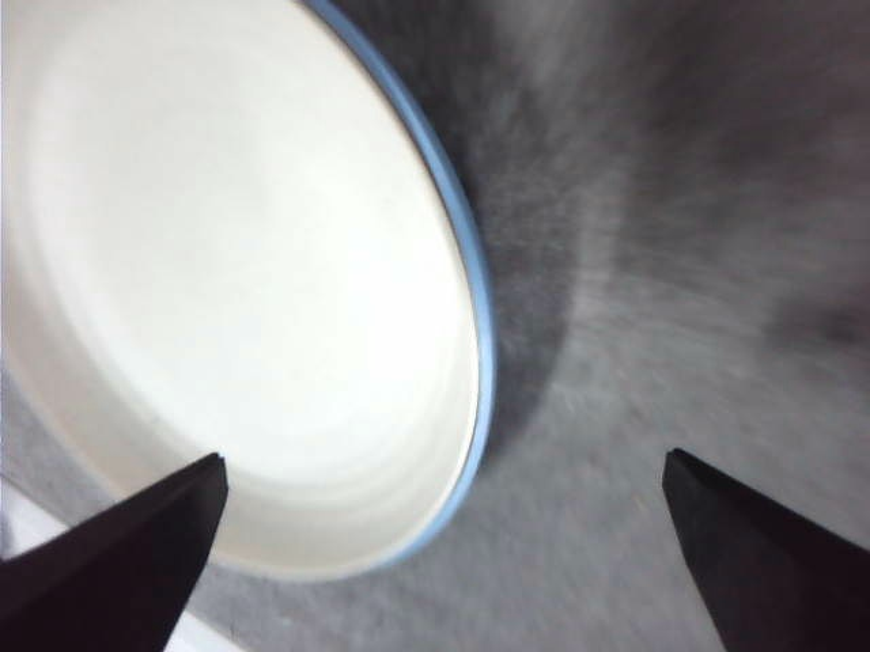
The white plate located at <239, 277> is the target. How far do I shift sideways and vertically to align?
Correction is 6.9 cm to the left and 1.3 cm up.
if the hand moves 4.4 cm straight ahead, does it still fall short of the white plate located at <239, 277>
Yes.
